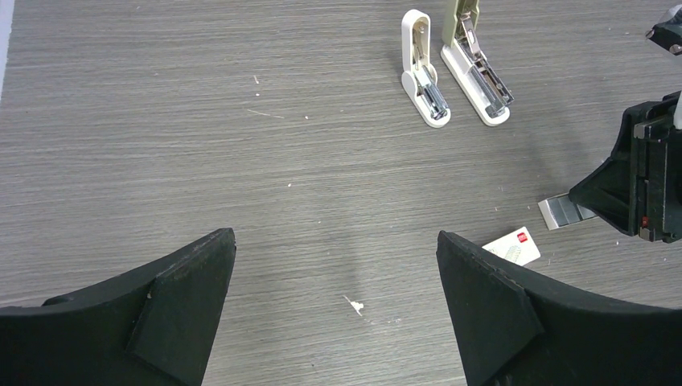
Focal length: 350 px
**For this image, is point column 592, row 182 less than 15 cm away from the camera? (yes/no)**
no

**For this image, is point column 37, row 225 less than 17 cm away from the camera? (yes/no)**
no

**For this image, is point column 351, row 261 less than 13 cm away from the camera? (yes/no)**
no

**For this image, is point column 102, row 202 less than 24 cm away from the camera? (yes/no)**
no

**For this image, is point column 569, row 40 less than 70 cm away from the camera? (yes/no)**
yes

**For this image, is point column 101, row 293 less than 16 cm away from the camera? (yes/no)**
yes

